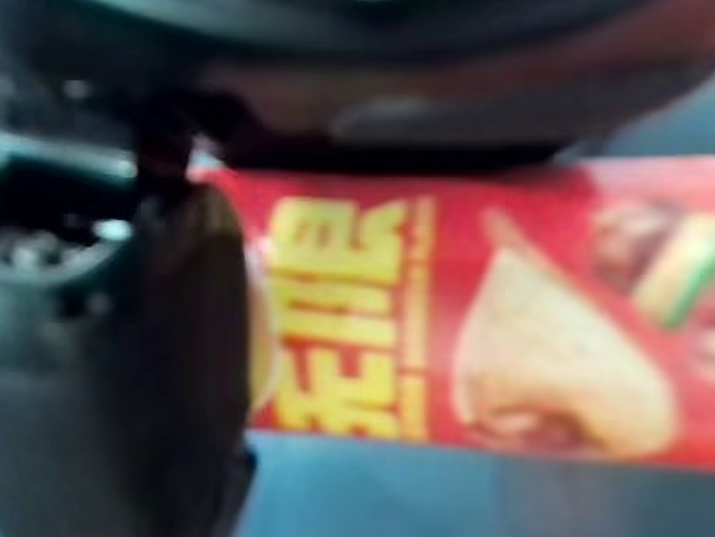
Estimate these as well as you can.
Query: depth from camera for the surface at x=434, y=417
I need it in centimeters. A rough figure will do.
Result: 9 cm, roughly.
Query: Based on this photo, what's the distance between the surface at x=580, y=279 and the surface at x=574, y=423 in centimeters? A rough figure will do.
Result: Roughly 3 cm.
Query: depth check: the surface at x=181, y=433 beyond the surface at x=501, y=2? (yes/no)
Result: yes
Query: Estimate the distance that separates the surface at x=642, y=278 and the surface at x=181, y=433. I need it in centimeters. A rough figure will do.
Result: I get 8 cm.
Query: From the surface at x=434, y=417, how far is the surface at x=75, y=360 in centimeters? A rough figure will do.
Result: Roughly 6 cm.
